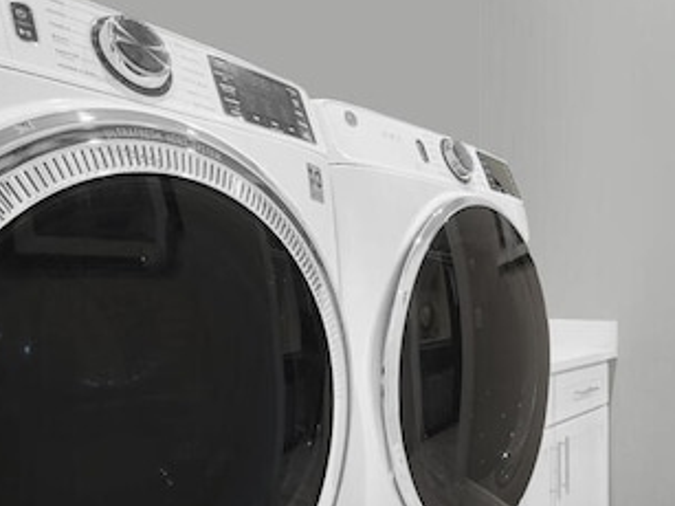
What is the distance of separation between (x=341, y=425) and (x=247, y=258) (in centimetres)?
22

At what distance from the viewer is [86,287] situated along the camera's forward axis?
499mm

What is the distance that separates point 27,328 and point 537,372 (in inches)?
33.4

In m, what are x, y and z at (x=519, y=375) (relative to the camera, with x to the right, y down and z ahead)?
(0.31, 0.21, 0.99)

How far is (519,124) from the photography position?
2280 millimetres

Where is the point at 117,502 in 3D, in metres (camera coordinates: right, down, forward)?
(-0.18, 0.21, 0.51)

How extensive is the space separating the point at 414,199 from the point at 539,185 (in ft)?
4.92

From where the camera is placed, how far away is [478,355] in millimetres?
899

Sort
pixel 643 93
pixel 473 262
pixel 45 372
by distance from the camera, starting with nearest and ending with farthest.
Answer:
pixel 45 372 < pixel 473 262 < pixel 643 93

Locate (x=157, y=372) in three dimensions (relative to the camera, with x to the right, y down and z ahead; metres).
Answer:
(-0.15, 0.11, 0.54)

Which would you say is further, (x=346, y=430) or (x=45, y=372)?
(x=346, y=430)

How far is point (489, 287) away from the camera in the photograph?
3.08 ft

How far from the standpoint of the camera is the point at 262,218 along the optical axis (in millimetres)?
614

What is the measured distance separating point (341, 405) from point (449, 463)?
0.85ft

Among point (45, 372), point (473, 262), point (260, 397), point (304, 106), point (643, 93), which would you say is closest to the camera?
point (45, 372)

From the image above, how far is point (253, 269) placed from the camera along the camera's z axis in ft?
2.00

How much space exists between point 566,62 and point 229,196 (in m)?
1.92

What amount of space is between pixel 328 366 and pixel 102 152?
0.31 m

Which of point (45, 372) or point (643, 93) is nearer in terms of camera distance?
point (45, 372)

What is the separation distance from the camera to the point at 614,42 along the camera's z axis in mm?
2034

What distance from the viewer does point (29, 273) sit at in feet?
1.55

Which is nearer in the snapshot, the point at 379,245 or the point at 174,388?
the point at 174,388

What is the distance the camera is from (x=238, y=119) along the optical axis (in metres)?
0.65
